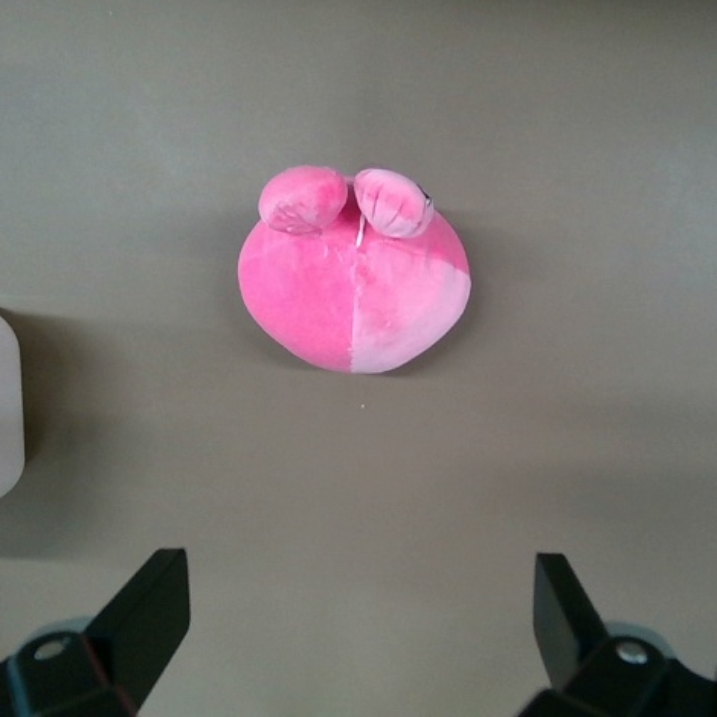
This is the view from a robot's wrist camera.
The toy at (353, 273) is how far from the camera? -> 41 centimeters.
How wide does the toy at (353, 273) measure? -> 18 centimeters.
